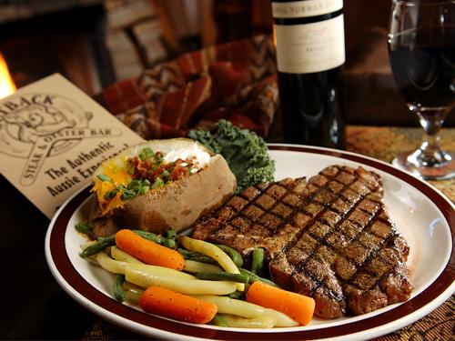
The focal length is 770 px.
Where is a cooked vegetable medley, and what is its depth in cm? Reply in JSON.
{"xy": [196, 280], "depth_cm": 54.1}
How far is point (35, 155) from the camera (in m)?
0.72
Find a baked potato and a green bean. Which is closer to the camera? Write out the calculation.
Baked potato: at (159, 187), depth ≈ 61.9 cm
Green bean: at (222, 276), depth ≈ 53.8 cm
Compare the depths: 53.8 < 61.9
Closer to the camera: green bean
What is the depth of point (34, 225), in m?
0.69
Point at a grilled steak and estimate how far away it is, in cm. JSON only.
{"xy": [320, 238], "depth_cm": 56.9}
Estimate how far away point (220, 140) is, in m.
0.72
